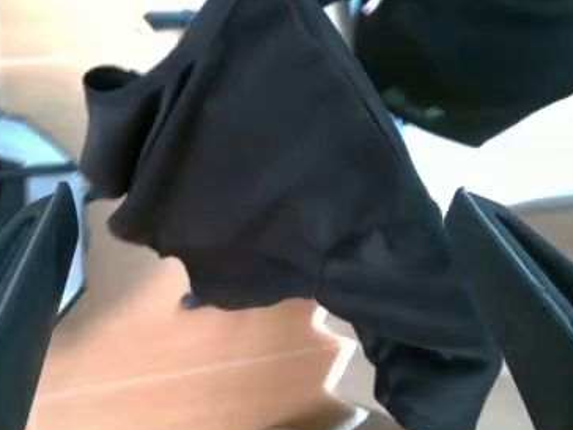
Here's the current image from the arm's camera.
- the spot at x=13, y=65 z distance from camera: 114.3 centimetres
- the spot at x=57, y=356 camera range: 113.6 centimetres
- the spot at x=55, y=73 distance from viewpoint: 117.4 centimetres
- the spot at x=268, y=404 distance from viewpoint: 127.2 centimetres
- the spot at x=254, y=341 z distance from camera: 127.9 centimetres
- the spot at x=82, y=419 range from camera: 114.2 centimetres
